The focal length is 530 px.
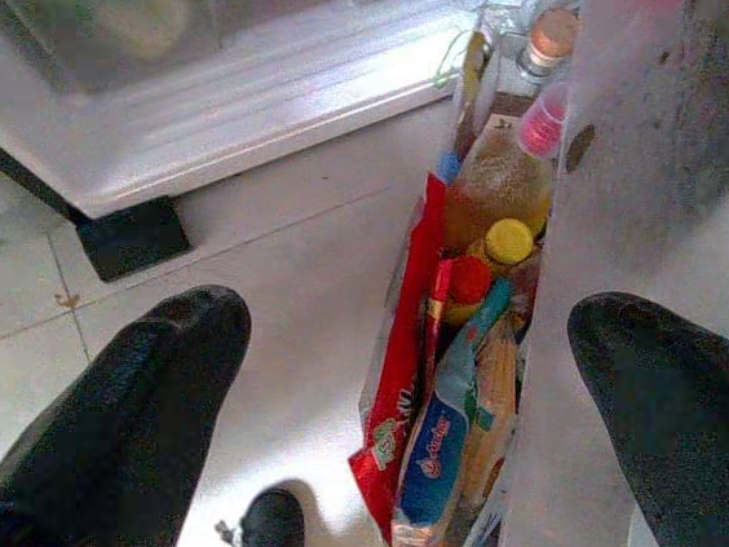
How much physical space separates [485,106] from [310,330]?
12.81 inches

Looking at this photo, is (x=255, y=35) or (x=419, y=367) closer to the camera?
(x=419, y=367)

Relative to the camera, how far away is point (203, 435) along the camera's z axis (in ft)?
0.271

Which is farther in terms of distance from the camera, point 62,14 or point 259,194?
point 259,194

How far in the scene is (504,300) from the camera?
0.373 metres

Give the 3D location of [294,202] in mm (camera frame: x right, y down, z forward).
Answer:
(-89, -90, 651)

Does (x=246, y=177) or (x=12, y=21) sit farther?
(x=246, y=177)

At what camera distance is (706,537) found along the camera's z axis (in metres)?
0.068

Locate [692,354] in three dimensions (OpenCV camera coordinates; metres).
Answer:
(0.047, 0.012, 0.073)

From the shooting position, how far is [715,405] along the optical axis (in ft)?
0.220

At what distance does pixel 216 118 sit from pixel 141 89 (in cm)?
8.9

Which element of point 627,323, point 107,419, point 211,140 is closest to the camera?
point 107,419

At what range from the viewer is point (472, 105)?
1.557 ft

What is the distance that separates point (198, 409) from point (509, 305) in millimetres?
329

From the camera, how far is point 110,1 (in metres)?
0.464

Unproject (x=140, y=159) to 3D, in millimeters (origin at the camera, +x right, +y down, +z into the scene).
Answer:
(-249, -127, 571)

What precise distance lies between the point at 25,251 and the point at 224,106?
0.976ft

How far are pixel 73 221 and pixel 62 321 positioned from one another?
0.119m

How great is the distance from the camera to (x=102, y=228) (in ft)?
1.967

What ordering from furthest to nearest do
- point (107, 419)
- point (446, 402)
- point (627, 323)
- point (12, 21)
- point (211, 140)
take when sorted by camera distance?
point (211, 140) → point (12, 21) → point (446, 402) → point (627, 323) → point (107, 419)

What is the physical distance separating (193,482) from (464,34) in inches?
25.57

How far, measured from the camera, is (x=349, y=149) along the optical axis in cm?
66.8

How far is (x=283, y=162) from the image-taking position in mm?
659
